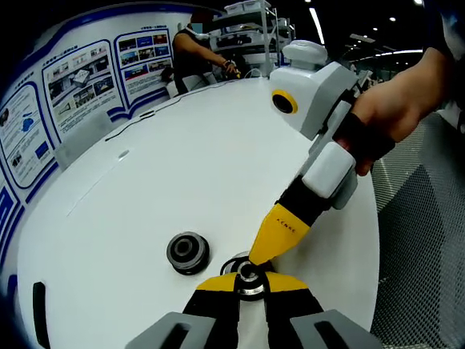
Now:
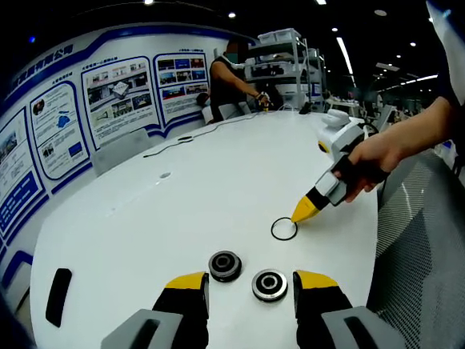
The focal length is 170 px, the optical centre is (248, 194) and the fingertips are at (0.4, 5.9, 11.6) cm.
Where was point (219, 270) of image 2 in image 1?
[180, 259]
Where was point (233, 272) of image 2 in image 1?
[198, 261]
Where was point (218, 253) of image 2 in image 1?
[178, 236]
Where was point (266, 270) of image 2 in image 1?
[242, 256]
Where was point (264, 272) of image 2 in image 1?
[239, 259]
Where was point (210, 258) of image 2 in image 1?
[169, 244]
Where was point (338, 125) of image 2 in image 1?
[315, 62]
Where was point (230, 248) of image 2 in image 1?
[194, 229]
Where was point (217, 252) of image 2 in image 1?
[177, 235]
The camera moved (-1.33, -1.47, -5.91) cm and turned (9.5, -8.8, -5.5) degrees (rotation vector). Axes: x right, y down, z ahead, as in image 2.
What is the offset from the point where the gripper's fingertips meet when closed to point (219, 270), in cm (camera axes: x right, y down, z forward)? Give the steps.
Same point in image 1: (180, 259)
Lens distortion: too large to triangulate
Depth by eye: about 20.4 cm
Right of the camera: about -3.8 cm
Down from the camera: about 9.8 cm
From the fingertips = (right, down, depth) - fingertips = (-3.8, 9.8, 20.4) - (0.4, 5.9, 11.6) = (-4.2, 3.9, 8.8) cm
Would closing now pinch that exact spot? no
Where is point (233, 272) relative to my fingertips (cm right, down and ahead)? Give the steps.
Same point in image 1: (198, 261)
Lens distortion: too large to triangulate
Depth by eye: about 20.2 cm
Right of the camera: about -2.0 cm
Down from the camera: about 10.0 cm
From the fingertips = (right, down, depth) - fingertips = (-2.0, 10.0, 20.2) - (0.4, 5.9, 11.6) = (-2.4, 4.1, 8.6) cm
Would closing now pinch that exact spot? no
